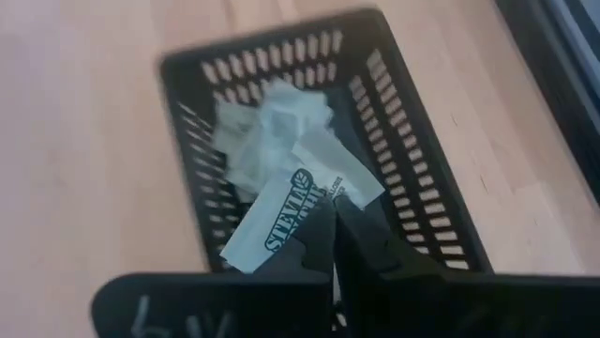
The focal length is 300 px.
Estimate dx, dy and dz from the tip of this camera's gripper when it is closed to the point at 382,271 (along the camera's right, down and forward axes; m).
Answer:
(0.006, 0.002, -0.049)

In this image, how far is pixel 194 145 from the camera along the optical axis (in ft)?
0.461

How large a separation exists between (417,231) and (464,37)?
148mm

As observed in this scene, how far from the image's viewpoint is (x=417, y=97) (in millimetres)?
145

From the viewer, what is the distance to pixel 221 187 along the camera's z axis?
0.159 meters

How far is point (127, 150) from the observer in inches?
7.17

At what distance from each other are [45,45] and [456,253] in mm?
267

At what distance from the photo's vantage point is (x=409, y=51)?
0.211 metres

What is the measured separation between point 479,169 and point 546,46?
0.096 meters

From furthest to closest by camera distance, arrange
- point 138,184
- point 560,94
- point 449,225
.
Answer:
point 560,94 → point 138,184 → point 449,225

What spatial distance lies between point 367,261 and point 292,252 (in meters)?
0.016

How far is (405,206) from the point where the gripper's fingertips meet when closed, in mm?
76

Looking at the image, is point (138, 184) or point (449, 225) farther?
point (138, 184)

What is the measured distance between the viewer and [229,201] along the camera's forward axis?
161 mm

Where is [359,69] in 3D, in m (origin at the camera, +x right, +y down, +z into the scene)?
(0.035, -0.057, 0.175)

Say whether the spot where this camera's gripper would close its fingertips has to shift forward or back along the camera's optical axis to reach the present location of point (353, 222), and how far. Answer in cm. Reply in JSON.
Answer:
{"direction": "back", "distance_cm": 2.4}

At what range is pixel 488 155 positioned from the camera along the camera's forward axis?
0.651ft

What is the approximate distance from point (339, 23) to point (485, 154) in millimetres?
128

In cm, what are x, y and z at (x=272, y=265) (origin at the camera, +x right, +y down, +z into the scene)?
(-0.5, 1.9, 6.1)

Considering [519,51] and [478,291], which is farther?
[519,51]

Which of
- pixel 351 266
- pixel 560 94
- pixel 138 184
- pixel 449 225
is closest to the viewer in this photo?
pixel 351 266

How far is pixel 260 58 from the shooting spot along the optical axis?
0.156 metres

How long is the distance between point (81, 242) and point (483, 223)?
0.779ft

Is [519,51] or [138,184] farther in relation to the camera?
[519,51]

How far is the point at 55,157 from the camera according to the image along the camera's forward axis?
0.178 m

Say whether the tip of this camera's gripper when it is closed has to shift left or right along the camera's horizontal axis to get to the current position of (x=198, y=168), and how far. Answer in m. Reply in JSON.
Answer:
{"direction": "left", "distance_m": 0.055}

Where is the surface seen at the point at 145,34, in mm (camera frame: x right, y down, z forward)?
(-101, -88, 199)
